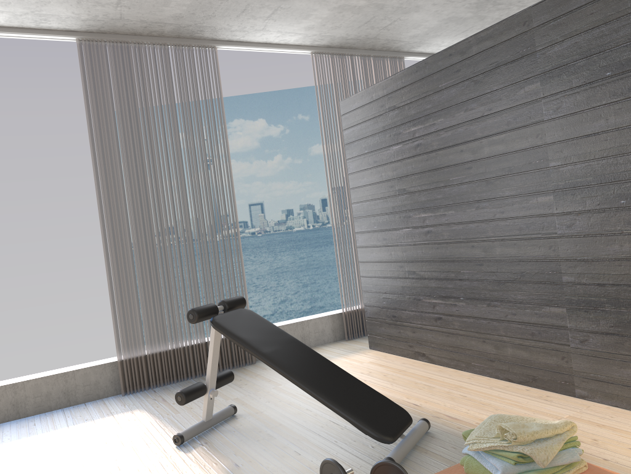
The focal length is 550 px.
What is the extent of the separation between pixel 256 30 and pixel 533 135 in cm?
252

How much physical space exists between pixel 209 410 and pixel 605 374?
2164 mm

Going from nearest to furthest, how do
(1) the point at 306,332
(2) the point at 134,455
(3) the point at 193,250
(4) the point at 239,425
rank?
(2) the point at 134,455, (4) the point at 239,425, (3) the point at 193,250, (1) the point at 306,332

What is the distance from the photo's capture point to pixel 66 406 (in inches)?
159

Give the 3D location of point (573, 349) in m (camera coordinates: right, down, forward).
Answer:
(1.40, 0.61, 2.97)

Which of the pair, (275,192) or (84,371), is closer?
(84,371)

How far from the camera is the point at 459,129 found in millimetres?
3513

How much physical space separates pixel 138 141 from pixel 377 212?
197 cm

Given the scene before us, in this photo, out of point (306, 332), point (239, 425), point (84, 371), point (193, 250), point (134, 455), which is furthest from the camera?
point (306, 332)

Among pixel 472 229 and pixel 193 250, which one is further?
pixel 193 250

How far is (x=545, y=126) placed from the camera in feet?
9.71

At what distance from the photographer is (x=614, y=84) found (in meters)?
2.61

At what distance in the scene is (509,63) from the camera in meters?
3.12

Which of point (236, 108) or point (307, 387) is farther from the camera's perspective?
point (236, 108)

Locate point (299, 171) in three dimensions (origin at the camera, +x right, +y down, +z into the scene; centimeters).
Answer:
(-101, -403, 3387)

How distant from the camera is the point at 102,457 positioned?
2.98 metres

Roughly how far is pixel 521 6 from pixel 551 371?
10.5 ft

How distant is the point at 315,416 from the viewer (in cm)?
319

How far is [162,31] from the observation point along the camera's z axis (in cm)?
428

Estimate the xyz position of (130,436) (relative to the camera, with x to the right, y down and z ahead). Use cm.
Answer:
(-110, 118, 326)

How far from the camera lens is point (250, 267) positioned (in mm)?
34020

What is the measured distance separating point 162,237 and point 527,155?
278cm

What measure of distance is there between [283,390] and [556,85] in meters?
2.57
